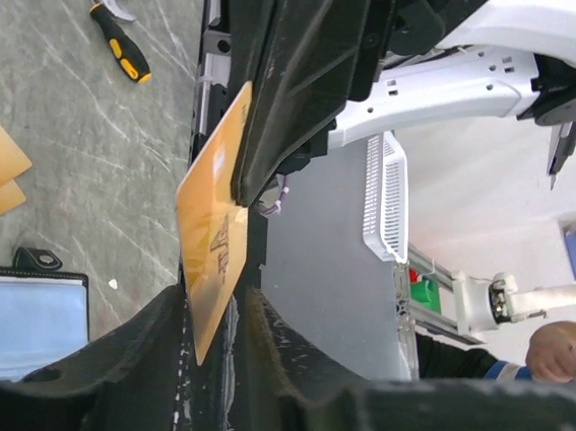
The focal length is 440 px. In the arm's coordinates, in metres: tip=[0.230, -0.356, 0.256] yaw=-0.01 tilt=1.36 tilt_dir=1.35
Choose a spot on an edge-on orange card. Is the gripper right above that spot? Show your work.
Edge-on orange card: pixel (212, 219)
Where the gripper would land: (213, 296)
Gap right in the image ~ -0.022 m
Gap up in the image ~ 0.014 m
Image right, in the arm's axes = (cos(yaw), sin(yaw)) = (cos(-0.01), sin(-0.01)) = (1.000, -0.010)
Image up, in the arm's axes = (-sin(yaw), cos(yaw)) = (0.010, 1.000)
Move = gap right * image right + gap up * image up = -0.022 * (1.000, -0.010) + 0.014 * (0.010, 1.000) = (-0.022, 0.014) m
Target = tip + move = (0.230, -0.356) + (-0.022, 0.014) = (0.208, -0.342) m
Length of the move = sqrt((-0.022)**2 + 0.014**2) = 0.026 m
Lined up (within 0.02 m)? 0.026 >= 0.02, so no
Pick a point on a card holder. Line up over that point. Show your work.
Card holder: pixel (18, 305)
Where the gripper would land: (213, 296)
Gap right in the image ~ 0.011 m (measured parallel to the ground, though from here the point appears left of the landing spot)
Gap up in the image ~ 0.039 m (measured parallel to the ground, though from here the point appears below the landing spot)
Image right, in the arm's axes = (cos(yaw), sin(yaw)) = (cos(-0.01), sin(-0.01)) = (1.000, -0.010)
Image up, in the arm's axes = (-sin(yaw), cos(yaw)) = (0.010, 1.000)
Move = gap right * image right + gap up * image up = 0.011 * (1.000, -0.010) + 0.039 * (0.010, 1.000) = (0.011, 0.039) m
Target = tip + move = (0.230, -0.356) + (0.011, 0.039) = (0.241, -0.317) m
Length of the move = sqrt(0.011**2 + 0.039**2) = 0.041 m
Lined up to begin with (within 0.02 m)? 0.041 >= 0.02, so no
